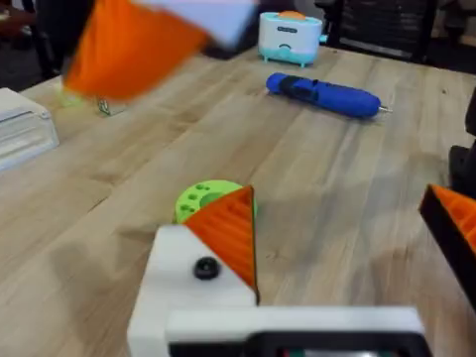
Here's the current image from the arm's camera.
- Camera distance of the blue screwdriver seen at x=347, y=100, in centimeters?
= 60.4
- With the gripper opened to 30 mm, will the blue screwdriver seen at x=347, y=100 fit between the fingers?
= no
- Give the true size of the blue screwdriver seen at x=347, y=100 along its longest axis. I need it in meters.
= 0.226
